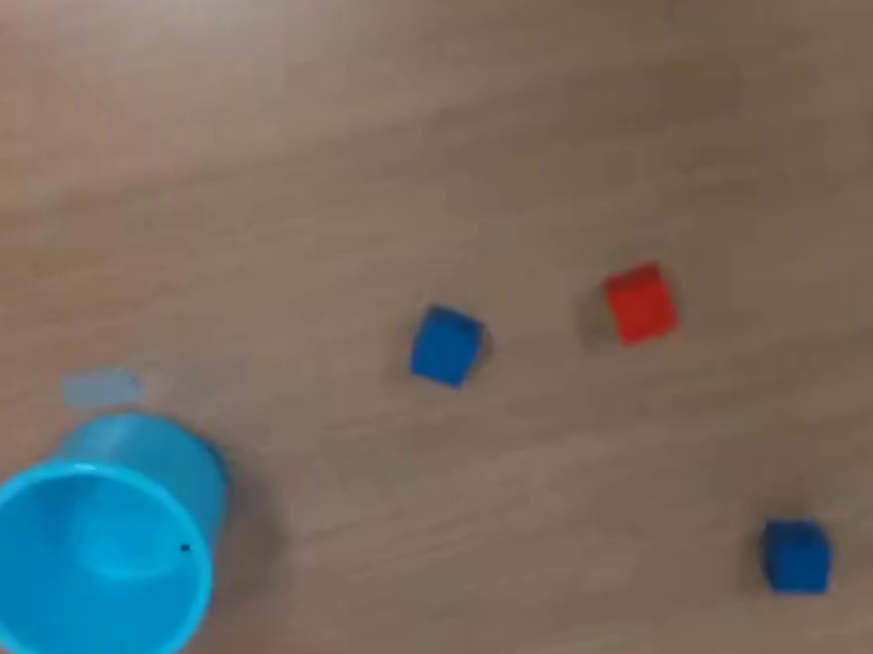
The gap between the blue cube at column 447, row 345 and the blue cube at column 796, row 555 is 0.170 m.
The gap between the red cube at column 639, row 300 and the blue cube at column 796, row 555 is 0.121 m.
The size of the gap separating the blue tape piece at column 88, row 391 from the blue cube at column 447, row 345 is 0.125 m.
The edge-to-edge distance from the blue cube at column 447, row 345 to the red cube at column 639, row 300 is 0.057 m.
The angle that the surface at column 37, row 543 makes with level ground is 76°.
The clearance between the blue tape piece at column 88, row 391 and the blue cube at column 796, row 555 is 0.298 m.
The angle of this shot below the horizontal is 72°.
